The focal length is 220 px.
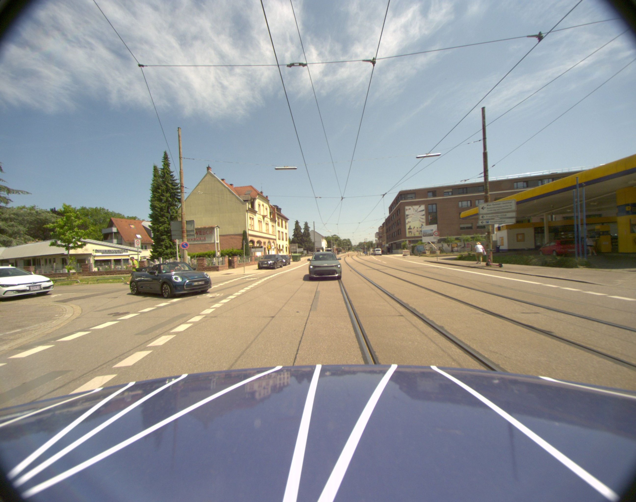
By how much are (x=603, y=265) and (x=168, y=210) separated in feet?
160

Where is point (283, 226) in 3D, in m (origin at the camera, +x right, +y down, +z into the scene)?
(-9.50, -7.06, 58.64)

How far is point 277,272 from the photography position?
20832 millimetres

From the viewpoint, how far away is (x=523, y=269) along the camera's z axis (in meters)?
12.9

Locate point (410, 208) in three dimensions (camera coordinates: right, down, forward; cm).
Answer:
(2472, -1222, 6077)

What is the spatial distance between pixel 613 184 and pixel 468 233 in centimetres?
4765

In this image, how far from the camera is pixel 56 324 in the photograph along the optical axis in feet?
19.8

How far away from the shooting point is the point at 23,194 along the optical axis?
47300 mm

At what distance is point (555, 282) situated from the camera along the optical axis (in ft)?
30.0

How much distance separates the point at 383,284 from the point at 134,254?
3321cm

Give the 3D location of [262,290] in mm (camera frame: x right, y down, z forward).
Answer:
(-2624, 1724, 10289)

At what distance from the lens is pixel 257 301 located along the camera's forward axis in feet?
26.2

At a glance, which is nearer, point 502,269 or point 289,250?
point 502,269

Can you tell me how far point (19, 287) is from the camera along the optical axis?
9452 millimetres

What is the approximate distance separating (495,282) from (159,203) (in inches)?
1675

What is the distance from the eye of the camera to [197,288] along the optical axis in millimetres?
9001

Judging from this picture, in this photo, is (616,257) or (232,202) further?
(232,202)

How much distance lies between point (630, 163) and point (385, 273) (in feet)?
42.8

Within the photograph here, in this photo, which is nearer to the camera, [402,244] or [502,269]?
[502,269]

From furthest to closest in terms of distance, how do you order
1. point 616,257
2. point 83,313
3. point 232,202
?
point 232,202, point 616,257, point 83,313

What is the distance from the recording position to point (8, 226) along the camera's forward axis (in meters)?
40.3

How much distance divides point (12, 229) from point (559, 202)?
78915mm

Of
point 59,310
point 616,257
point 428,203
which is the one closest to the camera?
point 59,310
